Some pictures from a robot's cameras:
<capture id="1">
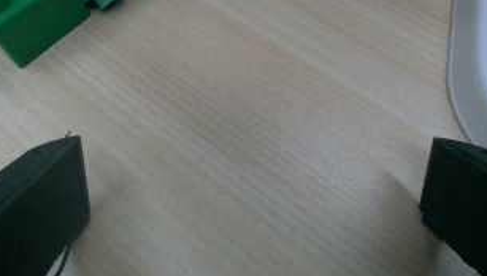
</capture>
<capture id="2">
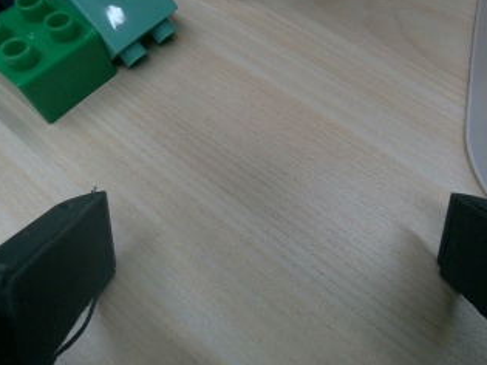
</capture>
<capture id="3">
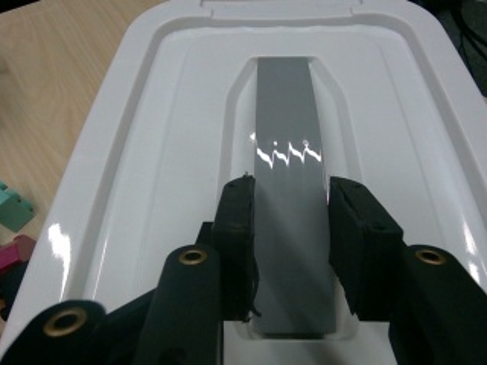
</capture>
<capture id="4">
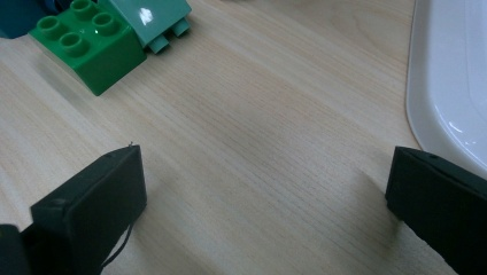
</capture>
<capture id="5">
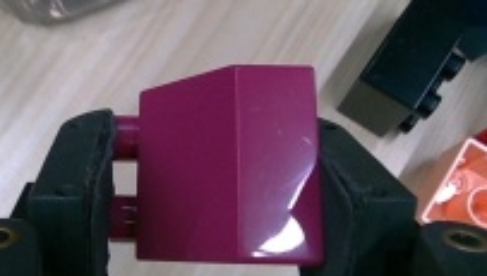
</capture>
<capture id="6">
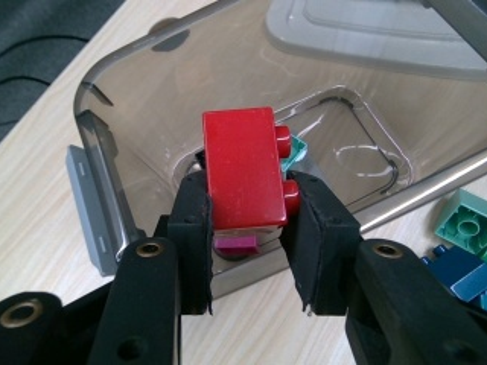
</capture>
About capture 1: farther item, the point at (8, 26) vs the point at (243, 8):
the point at (243, 8)
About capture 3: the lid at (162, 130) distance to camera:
0.193 m
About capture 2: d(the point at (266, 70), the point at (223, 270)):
0.078 m
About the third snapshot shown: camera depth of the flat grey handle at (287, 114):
0.162 m
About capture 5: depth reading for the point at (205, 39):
0.209 m
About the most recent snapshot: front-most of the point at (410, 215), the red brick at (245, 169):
the red brick at (245, 169)
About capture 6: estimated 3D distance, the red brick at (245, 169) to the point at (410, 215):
0.235 m
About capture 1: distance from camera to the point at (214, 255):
0.092 m
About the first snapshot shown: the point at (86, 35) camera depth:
0.121 m
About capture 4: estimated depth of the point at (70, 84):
0.123 m
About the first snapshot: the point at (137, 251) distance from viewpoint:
0.092 m
